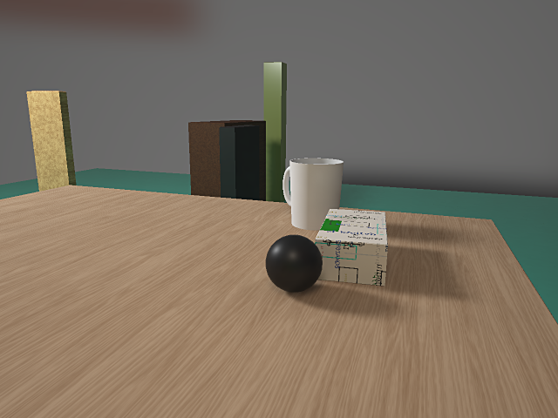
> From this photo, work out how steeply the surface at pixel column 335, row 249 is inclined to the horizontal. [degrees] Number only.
90
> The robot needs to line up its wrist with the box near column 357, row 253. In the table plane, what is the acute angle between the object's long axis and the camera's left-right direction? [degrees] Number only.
77
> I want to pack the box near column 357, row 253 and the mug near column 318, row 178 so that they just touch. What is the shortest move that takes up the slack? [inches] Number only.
1.9
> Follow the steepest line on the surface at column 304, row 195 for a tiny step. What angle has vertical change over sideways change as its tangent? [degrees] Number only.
87
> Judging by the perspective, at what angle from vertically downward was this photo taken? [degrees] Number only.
77
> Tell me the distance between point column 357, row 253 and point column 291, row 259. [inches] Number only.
3.2
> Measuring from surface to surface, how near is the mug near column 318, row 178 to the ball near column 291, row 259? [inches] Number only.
7.4
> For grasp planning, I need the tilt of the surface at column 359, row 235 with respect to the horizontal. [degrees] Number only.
0
